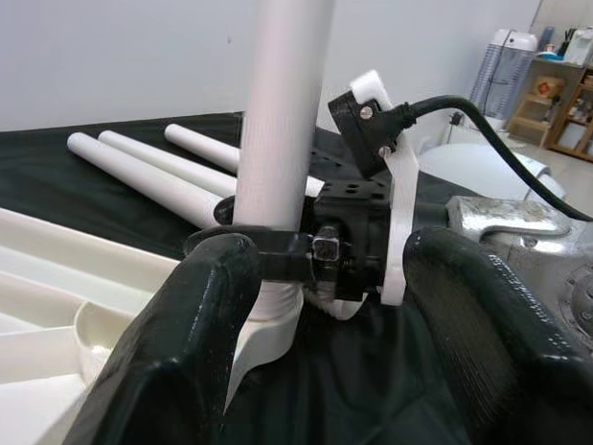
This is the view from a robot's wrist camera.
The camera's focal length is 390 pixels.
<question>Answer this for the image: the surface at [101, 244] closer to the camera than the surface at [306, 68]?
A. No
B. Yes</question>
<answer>A.</answer>
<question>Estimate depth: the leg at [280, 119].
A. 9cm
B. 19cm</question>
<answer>B.</answer>
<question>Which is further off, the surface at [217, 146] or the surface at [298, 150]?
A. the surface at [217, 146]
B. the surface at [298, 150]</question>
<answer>A.</answer>
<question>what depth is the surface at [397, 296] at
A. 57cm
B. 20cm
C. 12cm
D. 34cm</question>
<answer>B.</answer>
